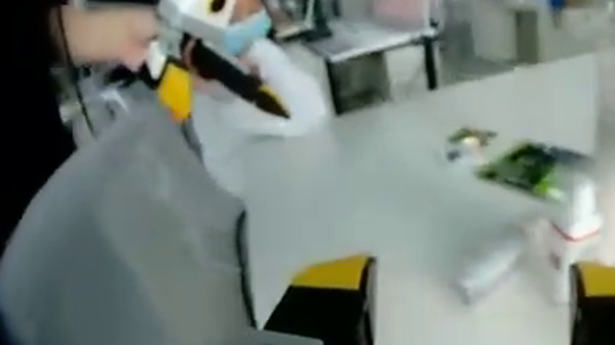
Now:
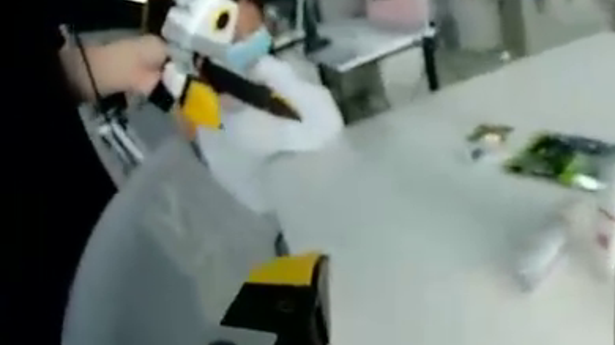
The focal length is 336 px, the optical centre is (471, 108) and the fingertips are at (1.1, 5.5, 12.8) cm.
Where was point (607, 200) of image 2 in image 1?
[563, 216]
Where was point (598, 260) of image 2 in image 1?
[550, 281]
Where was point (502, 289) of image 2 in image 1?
[445, 299]
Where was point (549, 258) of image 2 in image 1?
[496, 272]
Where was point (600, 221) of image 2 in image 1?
[552, 238]
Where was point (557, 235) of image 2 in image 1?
[511, 248]
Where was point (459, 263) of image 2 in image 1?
[413, 268]
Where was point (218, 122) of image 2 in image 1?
[189, 109]
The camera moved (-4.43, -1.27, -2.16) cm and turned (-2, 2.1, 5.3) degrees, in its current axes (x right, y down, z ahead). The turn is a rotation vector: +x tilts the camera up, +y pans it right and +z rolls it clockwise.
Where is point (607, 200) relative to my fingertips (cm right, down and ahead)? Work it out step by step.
In image 1: (563, 216)
Lens distortion: too large to triangulate
Estimated depth ≈ 23.1 cm
Right of the camera ≈ 10.3 cm
Down from the camera ≈ 6.9 cm
Offset = (right, down, depth) − fingertips = (10.3, 6.9, 23.1) − (1.1, 5.5, 12.8) = (9.2, 1.4, 10.3) cm
Is that point where the fingertips would close? no
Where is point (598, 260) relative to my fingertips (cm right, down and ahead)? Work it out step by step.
In image 1: (550, 281)
Lens distortion: too large to triangulate
Estimated depth ≈ 25.5 cm
Right of the camera ≈ 11.0 cm
Down from the camera ≈ 13.2 cm
Offset = (right, down, depth) − fingertips = (11.0, 13.2, 25.5) − (1.1, 5.5, 12.8) = (9.9, 7.7, 12.7) cm
Is that point where the fingertips would close? no
